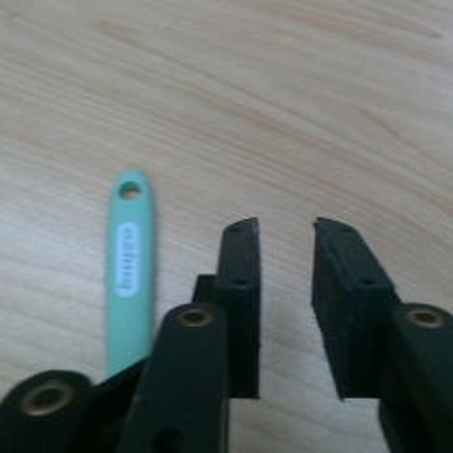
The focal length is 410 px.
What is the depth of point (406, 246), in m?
0.15
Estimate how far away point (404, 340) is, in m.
0.07
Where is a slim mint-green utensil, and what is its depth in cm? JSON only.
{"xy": [131, 263], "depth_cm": 12.9}
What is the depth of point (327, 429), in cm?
12.1
